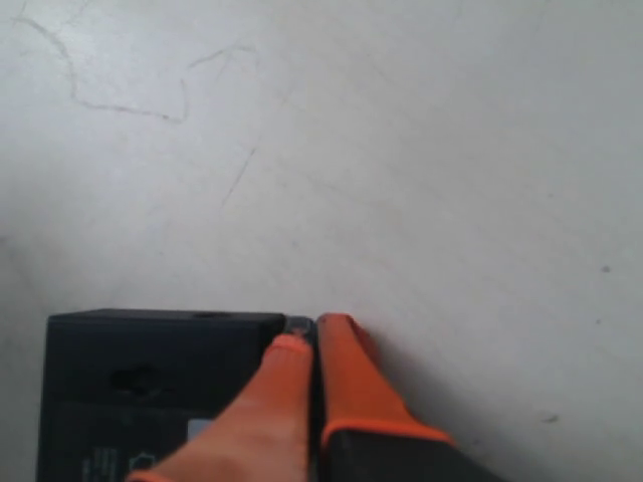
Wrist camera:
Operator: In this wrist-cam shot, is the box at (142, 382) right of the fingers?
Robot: no
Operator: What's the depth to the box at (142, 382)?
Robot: Roughly 10.4 cm from the viewpoint.
